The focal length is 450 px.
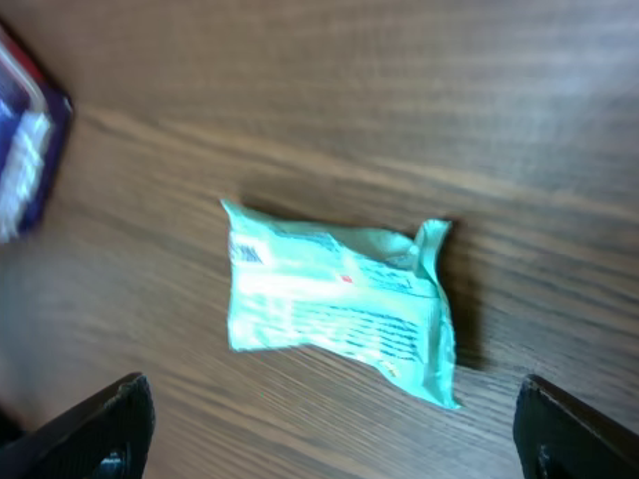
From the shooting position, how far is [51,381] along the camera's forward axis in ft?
1.447

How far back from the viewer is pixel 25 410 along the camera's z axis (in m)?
0.494

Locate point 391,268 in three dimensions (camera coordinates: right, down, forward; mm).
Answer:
(28, 11, 174)

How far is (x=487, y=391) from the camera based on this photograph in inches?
7.46

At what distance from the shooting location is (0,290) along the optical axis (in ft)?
1.505

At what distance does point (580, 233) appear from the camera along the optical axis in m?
0.157

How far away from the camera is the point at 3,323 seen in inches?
18.66

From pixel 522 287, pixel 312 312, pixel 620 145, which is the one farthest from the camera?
pixel 312 312

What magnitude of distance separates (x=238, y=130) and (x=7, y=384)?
1.530ft

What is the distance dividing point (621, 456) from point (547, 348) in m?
0.122

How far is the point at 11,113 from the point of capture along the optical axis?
280 mm

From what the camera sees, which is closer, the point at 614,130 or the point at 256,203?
the point at 614,130

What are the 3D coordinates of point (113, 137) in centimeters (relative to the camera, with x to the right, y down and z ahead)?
(-13.5, -6.7, 29.6)

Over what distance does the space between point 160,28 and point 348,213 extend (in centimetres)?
15.3

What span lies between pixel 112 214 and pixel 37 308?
174 millimetres

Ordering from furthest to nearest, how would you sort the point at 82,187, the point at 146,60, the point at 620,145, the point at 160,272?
the point at 82,187
the point at 160,272
the point at 146,60
the point at 620,145

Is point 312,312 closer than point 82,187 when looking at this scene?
Yes

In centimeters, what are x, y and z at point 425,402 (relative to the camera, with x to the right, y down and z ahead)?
(5.0, 7.6, 20.8)

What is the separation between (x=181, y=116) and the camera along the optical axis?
256 millimetres

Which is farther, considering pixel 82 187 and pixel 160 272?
pixel 82 187

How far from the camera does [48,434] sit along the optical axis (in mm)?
68

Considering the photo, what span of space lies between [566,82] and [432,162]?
55 mm

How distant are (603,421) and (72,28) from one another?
1.151 ft
